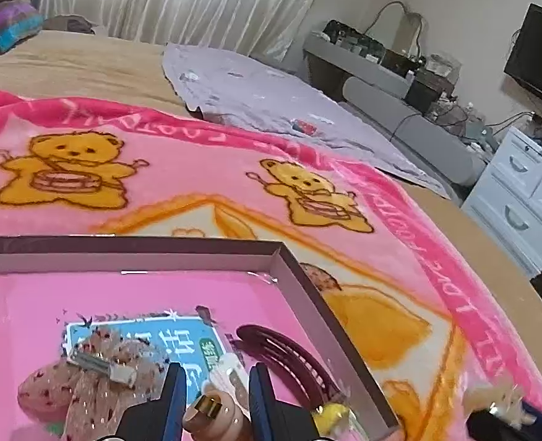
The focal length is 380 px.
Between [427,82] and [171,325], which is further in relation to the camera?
[427,82]

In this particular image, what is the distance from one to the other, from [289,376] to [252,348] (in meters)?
0.040

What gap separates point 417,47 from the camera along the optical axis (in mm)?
2391

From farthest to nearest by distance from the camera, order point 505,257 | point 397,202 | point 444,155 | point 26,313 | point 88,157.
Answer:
point 444,155, point 505,257, point 397,202, point 88,157, point 26,313

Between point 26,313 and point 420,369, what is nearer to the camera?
point 26,313

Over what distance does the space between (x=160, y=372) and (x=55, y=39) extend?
1.383 metres

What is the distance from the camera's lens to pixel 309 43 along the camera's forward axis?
2.836 metres

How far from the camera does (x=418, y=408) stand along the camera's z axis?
0.324 m

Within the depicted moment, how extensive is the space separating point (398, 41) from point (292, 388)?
3.287 metres

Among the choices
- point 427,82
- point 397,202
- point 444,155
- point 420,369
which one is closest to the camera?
point 420,369

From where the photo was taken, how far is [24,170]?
15.72 inches

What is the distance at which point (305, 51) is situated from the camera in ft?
9.501

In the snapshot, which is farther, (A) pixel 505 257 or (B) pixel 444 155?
(B) pixel 444 155

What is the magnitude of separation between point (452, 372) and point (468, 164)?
1523 millimetres

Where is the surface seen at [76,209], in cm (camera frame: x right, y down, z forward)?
(-20.9, -1.7, 37.6)

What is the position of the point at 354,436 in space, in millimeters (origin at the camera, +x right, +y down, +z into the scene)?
(73, 169, 267)

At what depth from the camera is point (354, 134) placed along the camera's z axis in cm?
112.1

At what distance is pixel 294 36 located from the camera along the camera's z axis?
2769 millimetres

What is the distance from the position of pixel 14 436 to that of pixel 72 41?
1392 millimetres

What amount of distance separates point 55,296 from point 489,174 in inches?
70.94

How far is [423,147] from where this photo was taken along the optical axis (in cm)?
189.0

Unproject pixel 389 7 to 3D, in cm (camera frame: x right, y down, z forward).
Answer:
(102.3, -178.1, 270.8)

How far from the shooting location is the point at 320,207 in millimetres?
607
